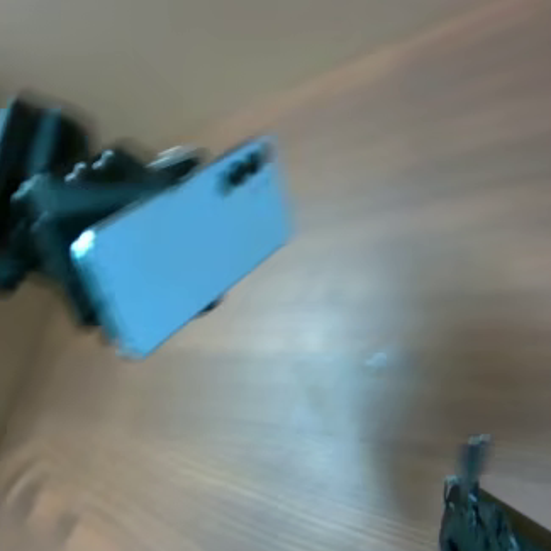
the phone seen at x=168, y=253 horizontal side vs hand - Left.
fingers to the phone seen at x=168, y=253 forward along the tool axis - 199 millimeters.
